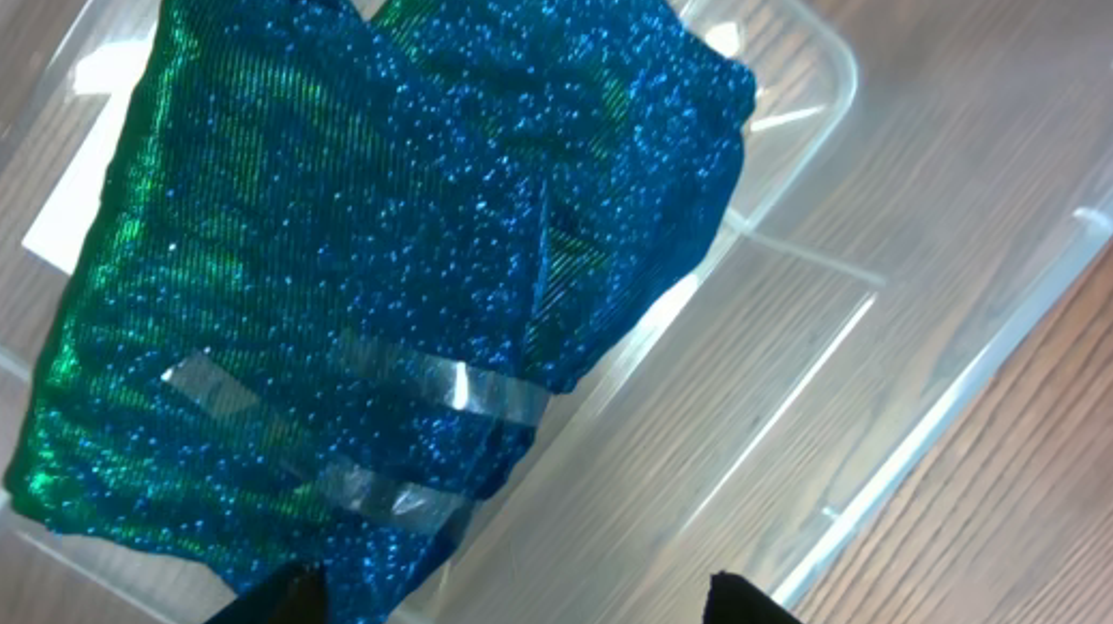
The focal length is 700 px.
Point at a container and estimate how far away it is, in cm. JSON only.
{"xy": [972, 125], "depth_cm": 26.6}
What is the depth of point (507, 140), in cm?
19.6
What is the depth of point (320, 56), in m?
0.181
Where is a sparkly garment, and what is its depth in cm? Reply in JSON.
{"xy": [419, 187], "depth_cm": 19.0}
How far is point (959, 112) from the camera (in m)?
0.265
